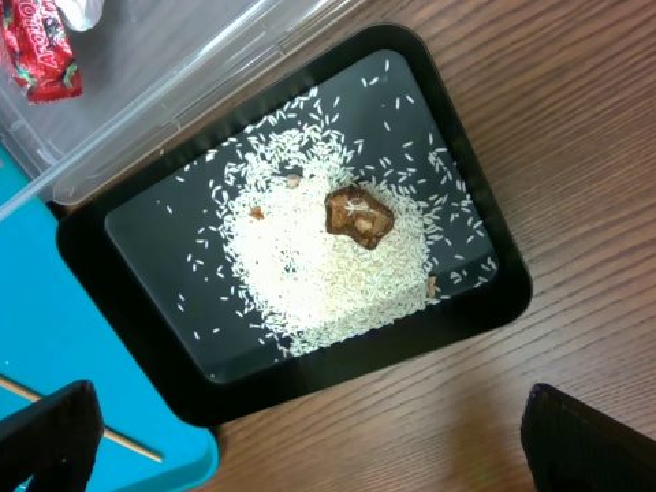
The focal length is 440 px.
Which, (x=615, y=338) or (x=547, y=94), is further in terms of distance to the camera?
(x=615, y=338)

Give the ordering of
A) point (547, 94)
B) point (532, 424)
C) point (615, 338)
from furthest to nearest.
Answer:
point (615, 338)
point (547, 94)
point (532, 424)

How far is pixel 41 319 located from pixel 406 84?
351 mm

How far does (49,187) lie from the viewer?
1.036 ft

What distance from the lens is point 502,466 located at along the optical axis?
0.358m

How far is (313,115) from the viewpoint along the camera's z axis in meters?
0.279

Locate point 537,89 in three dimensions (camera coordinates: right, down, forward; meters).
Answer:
(0.121, -0.090, 0.260)

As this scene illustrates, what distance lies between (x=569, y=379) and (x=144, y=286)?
12.74 inches

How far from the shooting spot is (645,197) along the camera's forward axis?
0.893 ft

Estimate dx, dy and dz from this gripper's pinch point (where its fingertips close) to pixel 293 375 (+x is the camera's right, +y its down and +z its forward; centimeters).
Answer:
(-2.3, 6.4, 24.4)

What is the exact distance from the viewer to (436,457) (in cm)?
36.4

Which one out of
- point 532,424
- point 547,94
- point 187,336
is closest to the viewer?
point 532,424

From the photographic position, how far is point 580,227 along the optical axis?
0.932ft

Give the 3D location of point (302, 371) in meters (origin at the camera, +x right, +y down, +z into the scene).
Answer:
(-0.020, 0.095, 0.337)

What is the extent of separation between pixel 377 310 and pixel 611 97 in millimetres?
192

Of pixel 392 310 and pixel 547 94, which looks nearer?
pixel 547 94

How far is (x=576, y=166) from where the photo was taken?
0.891 ft

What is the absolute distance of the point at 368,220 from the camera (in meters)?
0.276

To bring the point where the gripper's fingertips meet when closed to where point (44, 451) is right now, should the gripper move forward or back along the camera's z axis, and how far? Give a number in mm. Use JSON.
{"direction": "back", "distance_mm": 21}

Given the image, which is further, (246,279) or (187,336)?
(187,336)

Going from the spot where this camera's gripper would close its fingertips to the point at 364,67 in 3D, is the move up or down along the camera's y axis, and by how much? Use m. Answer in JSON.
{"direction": "up", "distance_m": 0.141}

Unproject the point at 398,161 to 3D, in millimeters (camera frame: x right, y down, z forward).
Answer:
(44, -53, 282)

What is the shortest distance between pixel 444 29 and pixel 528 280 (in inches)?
5.98

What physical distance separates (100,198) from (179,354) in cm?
13.7

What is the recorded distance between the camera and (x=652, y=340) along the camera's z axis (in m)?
0.303

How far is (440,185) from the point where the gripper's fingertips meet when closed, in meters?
0.216

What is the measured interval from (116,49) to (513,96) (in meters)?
0.252
